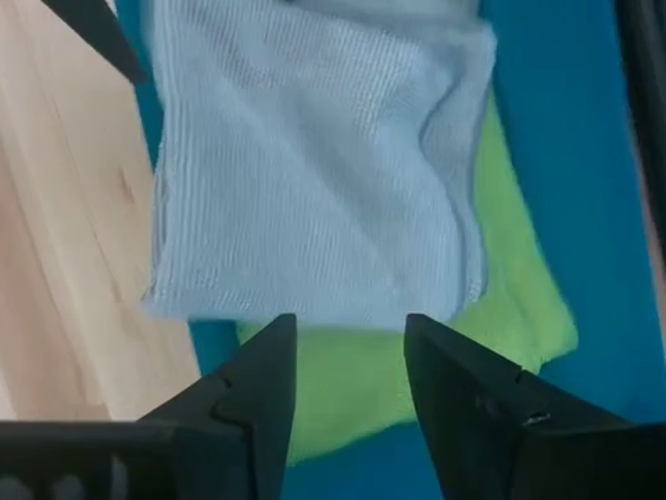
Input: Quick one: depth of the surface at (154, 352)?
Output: 22.5 cm
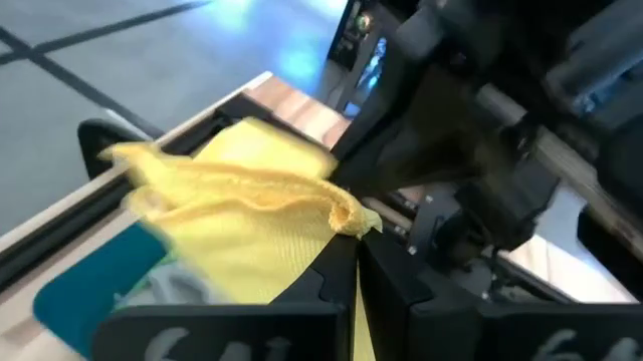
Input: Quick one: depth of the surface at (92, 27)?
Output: 187.6 cm
